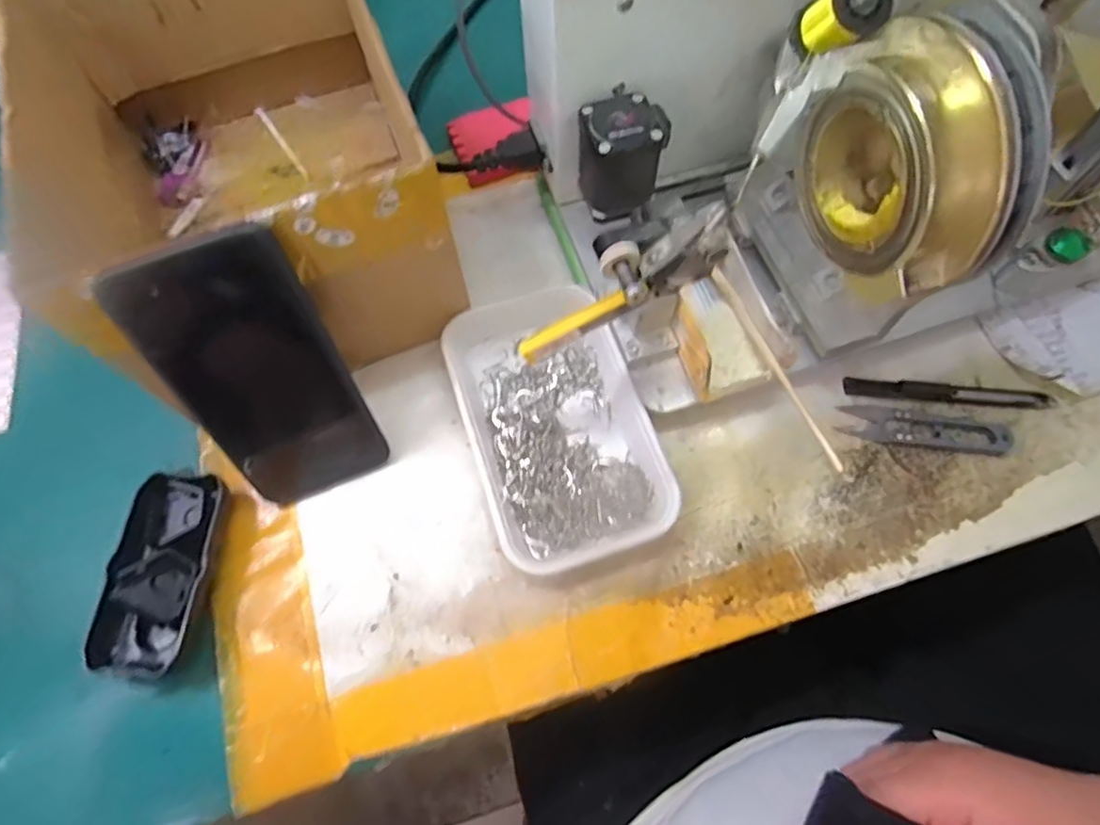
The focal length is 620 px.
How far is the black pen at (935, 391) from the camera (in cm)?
38.6
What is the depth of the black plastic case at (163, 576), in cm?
34.0
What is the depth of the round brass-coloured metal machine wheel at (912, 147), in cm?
27.4
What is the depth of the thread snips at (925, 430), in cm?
37.8
